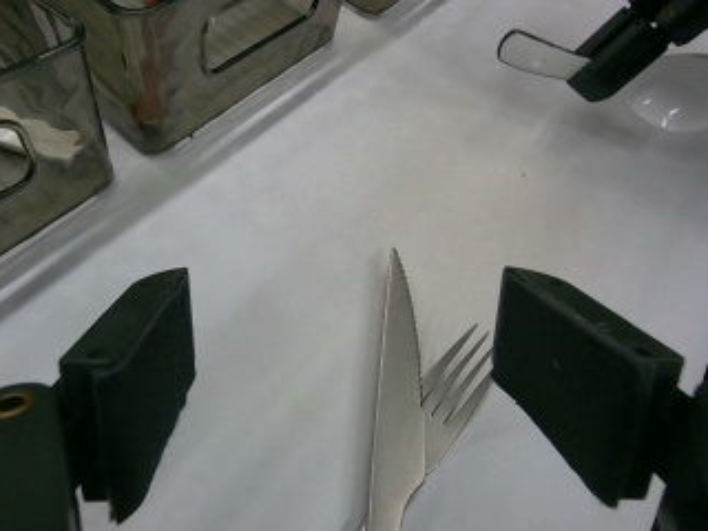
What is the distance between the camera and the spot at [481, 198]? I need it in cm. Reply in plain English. About 26.4 centimetres from the camera.
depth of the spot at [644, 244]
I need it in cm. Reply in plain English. It's roughly 27.6 centimetres from the lens.
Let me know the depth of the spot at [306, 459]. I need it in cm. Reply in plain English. That's 17.7 centimetres.
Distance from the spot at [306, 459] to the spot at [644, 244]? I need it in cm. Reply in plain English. I'd say 21.8 centimetres.
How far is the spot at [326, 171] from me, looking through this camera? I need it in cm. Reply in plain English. Looks like 24.7 centimetres.
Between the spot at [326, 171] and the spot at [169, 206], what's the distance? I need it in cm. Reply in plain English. My estimate is 8.1 centimetres.
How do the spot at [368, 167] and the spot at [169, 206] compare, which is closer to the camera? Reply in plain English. The closer one is the spot at [169, 206].
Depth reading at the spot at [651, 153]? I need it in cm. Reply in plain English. The camera is 31.7 centimetres from the spot at [651, 153].
